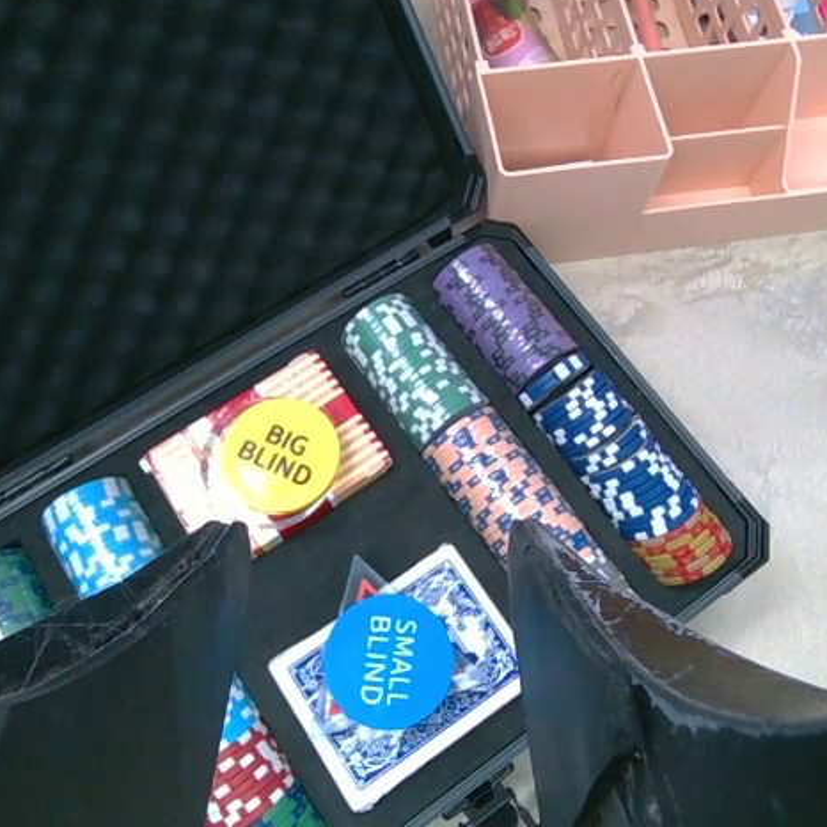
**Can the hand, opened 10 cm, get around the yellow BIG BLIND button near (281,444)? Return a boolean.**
true

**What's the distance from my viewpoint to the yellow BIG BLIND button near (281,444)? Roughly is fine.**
about 13 in

